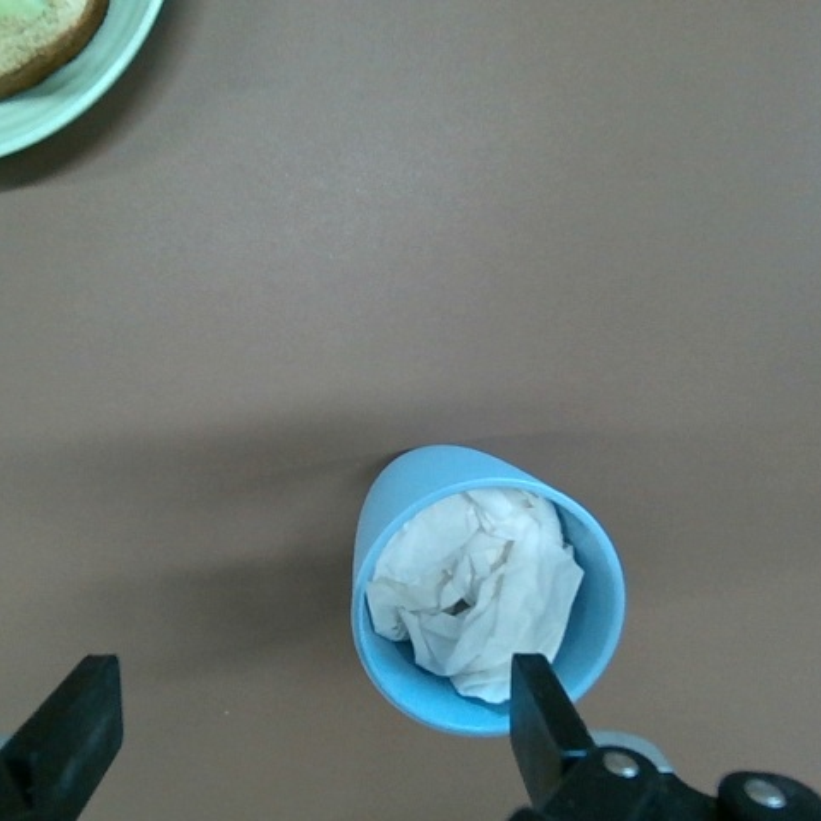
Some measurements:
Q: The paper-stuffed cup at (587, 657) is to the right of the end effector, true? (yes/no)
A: yes
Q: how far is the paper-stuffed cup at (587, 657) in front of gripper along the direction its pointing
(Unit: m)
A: about 0.033 m
